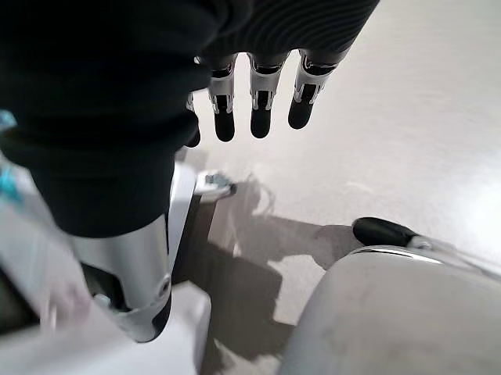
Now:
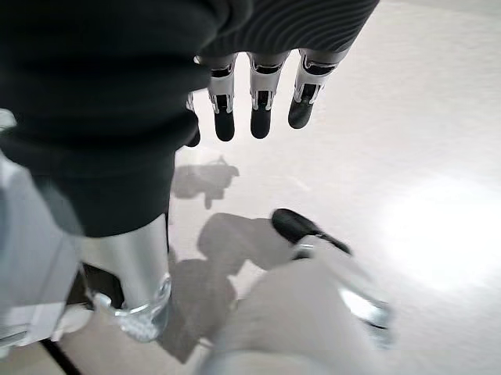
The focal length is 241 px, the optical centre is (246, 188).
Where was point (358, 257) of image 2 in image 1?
[457, 250]
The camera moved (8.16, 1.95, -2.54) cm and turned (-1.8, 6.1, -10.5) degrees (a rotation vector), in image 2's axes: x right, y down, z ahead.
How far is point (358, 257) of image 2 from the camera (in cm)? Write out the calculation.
Same point in image 1: (457, 250)
Lens distortion: small
Without the rotation = (457, 250) rotated by (1.8, -6.1, 10.5) degrees = (401, 269)
Shift in x = 401 - 358 = 43 px
Pixels from centre = 401 - 246 = 155 px
Depth = (focal length * move right - pixels from centre * move ahead) / shift = (241 * 8.16 - 155 * (-2.54)) / 43 = (1966.56 - (-393.7)) / 43 = 2360.26 / 43 = 54.9 cm
